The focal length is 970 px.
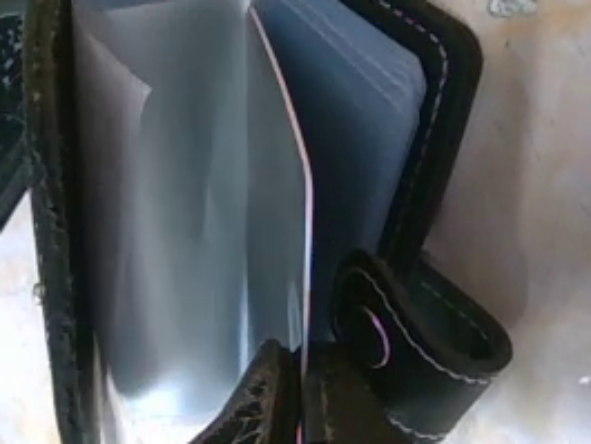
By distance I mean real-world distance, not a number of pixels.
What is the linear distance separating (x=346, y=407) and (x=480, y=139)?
0.047 m

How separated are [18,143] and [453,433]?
0.094m

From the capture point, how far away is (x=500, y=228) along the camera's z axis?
0.462 feet

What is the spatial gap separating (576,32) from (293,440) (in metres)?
0.061

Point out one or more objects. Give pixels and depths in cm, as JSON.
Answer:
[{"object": "card holder", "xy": [436, 97], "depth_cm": 13.6}, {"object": "thin credit card", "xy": [279, 163], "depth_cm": 14.9}]

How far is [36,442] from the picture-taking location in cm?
36.6

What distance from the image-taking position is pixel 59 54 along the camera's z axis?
0.141 meters

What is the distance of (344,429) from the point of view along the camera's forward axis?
0.105 meters

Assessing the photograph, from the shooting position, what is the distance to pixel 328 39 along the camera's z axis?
0.145 metres

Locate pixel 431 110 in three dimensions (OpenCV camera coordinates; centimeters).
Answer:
(1.9, -1.6, 13.7)

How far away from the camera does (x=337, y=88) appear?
14.7cm

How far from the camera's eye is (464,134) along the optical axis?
0.459ft

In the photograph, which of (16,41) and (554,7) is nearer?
(554,7)

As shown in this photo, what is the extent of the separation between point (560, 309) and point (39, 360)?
23.2 cm

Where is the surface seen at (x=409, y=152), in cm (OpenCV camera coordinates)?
(1.7, -1.0, 14.1)

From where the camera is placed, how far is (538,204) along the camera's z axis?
13.3 centimetres

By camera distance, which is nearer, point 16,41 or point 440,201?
point 440,201

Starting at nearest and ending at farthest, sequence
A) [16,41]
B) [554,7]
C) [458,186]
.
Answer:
[554,7] → [458,186] → [16,41]
